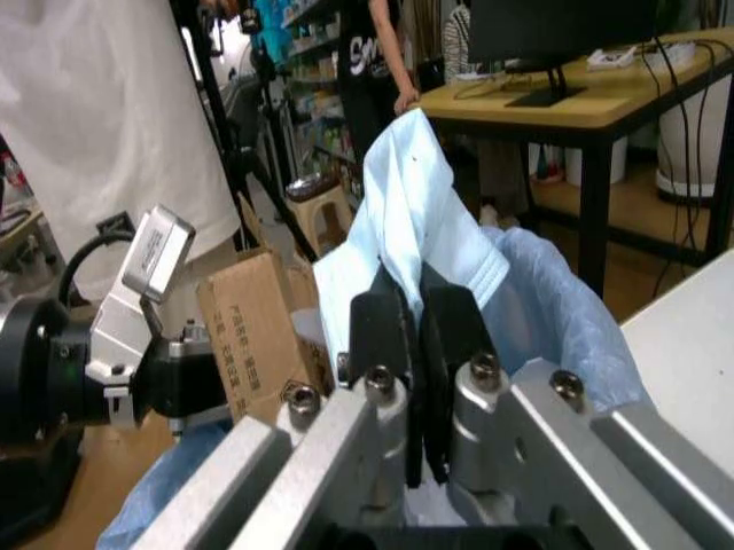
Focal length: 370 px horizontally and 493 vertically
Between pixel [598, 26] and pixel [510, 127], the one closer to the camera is pixel [598, 26].
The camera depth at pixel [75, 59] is 0.488 metres.
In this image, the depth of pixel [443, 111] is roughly 1.428 metres.
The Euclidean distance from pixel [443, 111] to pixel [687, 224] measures 1.428 metres.
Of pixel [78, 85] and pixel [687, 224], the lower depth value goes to pixel [78, 85].
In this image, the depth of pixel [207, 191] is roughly 0.579 metres.
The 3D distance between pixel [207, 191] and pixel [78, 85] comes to 0.189 metres.
